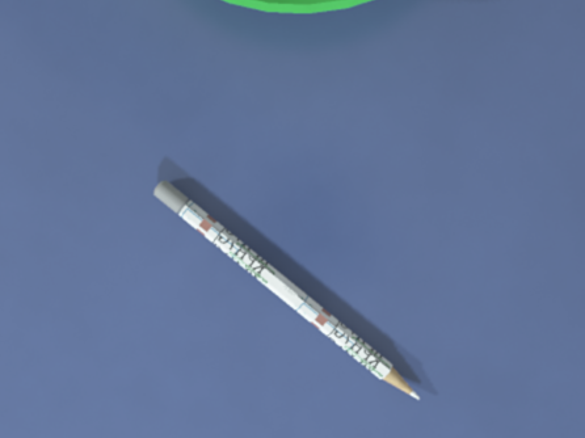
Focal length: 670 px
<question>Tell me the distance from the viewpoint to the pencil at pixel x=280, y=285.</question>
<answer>28.1 cm</answer>
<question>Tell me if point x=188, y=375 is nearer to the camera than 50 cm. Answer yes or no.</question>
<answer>yes</answer>
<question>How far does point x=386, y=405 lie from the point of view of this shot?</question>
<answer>29.0 cm</answer>
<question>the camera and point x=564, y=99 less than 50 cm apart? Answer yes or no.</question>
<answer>yes</answer>
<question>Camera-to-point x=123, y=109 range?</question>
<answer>28.7 cm</answer>
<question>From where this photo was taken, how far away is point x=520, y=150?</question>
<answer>28.2 cm</answer>
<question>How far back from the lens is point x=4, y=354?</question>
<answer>29.5 cm</answer>
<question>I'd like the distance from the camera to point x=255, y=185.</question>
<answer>28.7 cm</answer>
